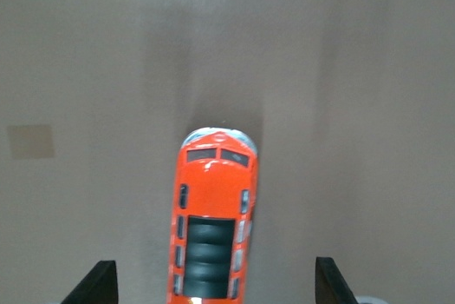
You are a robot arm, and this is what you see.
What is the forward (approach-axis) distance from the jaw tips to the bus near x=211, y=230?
approx. 2.6 cm
